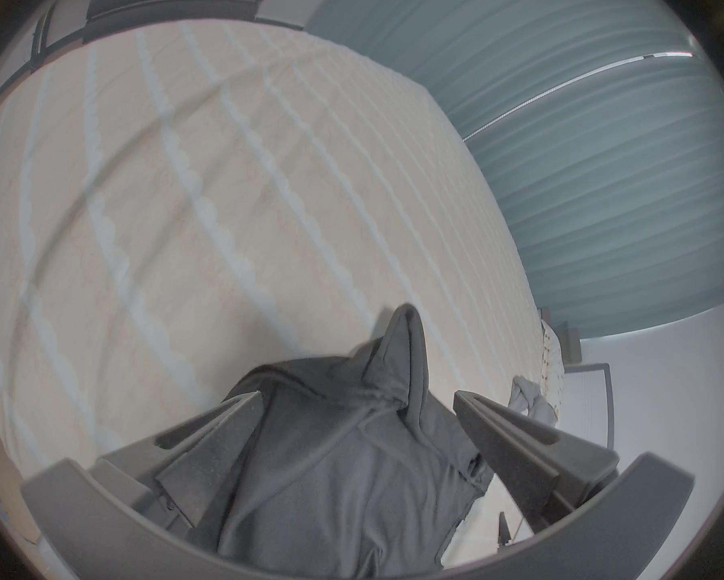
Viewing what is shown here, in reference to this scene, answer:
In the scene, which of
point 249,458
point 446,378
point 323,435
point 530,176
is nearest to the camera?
point 249,458

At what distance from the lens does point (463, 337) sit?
0.324 meters

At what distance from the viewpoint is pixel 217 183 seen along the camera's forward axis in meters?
0.139

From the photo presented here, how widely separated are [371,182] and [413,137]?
270 mm

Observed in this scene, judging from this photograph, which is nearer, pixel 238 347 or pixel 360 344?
pixel 238 347

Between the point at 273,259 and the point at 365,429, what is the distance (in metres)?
0.172

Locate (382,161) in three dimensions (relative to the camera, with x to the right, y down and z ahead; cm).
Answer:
(3.3, -20.0, 29.5)

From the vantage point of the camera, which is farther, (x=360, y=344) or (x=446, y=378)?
(x=446, y=378)

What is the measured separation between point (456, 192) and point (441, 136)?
0.277m

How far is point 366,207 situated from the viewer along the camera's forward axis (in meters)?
0.243

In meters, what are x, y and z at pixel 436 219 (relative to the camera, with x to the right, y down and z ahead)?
(0.136, -0.127, 0.358)

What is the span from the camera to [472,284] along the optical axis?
39.7cm

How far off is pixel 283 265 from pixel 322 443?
0.149 meters

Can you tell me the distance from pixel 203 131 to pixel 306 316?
19.8 cm

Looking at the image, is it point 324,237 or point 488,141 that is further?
point 488,141

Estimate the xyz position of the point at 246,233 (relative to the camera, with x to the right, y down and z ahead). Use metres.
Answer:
(-0.091, -0.045, 0.149)

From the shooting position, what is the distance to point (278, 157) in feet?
0.592

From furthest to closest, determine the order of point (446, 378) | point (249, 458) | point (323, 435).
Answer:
1. point (446, 378)
2. point (323, 435)
3. point (249, 458)

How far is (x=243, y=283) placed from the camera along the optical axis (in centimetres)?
14.1

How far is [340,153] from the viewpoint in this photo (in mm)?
238

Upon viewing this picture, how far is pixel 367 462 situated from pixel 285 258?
8.00 inches

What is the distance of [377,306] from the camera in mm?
218

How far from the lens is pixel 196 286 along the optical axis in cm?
11.9
